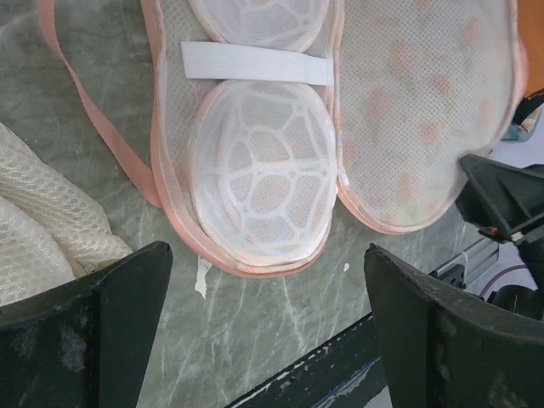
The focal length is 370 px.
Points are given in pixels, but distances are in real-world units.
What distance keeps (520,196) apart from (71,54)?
1.231ft

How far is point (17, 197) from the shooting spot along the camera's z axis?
0.583 ft

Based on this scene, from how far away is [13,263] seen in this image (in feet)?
0.559

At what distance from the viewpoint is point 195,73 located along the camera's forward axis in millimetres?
229

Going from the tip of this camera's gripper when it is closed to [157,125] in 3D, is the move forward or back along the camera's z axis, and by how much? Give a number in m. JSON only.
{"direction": "forward", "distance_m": 0.061}

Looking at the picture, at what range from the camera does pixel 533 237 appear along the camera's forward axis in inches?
13.03

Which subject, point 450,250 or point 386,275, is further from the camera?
point 450,250

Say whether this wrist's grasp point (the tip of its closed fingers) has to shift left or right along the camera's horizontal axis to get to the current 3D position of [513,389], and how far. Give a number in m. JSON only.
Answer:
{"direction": "right", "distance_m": 0.040}

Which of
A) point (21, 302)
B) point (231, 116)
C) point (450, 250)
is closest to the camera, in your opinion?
point (21, 302)

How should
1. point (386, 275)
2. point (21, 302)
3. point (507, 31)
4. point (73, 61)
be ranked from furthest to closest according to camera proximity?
point (507, 31) > point (73, 61) > point (386, 275) > point (21, 302)

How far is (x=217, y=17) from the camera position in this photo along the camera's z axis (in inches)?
9.39

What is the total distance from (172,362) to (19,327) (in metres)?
0.222

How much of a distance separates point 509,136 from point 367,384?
365 millimetres

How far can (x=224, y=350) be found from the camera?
11.70 inches

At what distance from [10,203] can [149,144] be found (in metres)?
0.088

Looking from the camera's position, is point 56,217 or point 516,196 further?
point 516,196

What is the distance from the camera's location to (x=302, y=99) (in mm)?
297

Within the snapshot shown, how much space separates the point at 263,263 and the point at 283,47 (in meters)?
0.162

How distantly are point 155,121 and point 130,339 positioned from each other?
0.447 feet

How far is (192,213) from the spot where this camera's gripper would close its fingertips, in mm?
88

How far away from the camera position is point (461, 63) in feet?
1.082

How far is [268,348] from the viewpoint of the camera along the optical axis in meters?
0.329

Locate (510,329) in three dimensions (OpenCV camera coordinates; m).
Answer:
(0.043, 0.023, 0.064)

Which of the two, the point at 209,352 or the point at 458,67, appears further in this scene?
the point at 458,67

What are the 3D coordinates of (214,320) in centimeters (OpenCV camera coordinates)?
(-4.5, 9.1, 28.7)

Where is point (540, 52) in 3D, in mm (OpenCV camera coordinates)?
(312, -176, 415)

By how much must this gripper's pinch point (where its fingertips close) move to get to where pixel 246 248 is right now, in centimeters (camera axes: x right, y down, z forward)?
(-1.5, 1.3, 10.7)
